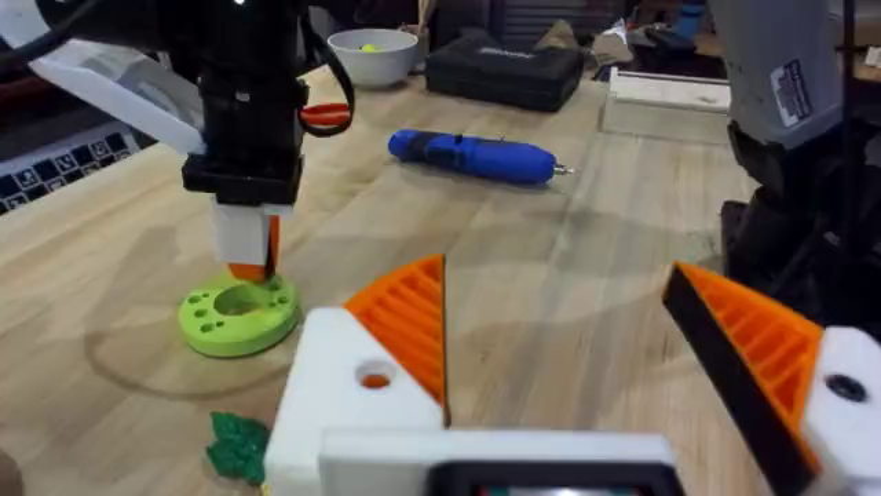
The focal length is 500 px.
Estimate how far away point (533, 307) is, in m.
0.423
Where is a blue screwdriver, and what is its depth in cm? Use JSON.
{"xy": [474, 156], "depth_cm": 58.5}
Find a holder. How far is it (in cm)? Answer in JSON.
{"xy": [220, 334], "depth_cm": 36.6}
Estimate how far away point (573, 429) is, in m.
0.330
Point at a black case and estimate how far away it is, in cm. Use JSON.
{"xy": [503, 69], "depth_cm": 77.5}
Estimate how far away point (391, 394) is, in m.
0.129
